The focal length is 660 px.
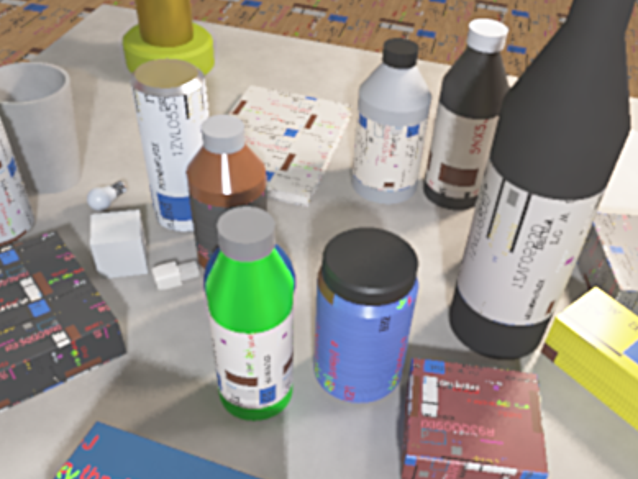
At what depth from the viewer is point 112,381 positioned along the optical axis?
454mm

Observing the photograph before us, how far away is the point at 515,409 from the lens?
0.41 metres

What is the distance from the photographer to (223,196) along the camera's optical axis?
479 mm

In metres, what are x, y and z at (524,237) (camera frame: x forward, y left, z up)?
(0.401, -0.128, 0.002)

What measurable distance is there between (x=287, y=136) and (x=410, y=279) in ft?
1.07

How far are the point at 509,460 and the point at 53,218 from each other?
0.42m

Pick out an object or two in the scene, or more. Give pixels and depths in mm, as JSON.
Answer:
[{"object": "box", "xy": [474, 428], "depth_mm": 396}, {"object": "bottle", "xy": [556, 146], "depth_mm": 357}, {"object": "book", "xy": [291, 138], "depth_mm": 668}]

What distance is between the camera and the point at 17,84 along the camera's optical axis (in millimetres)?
590

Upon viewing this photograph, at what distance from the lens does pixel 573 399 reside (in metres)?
0.45

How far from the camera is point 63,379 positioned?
1.473 feet

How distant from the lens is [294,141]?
664mm

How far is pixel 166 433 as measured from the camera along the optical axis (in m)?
0.42

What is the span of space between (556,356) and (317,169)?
0.28m

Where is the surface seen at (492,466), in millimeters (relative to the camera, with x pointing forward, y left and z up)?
(377, -104, -135)
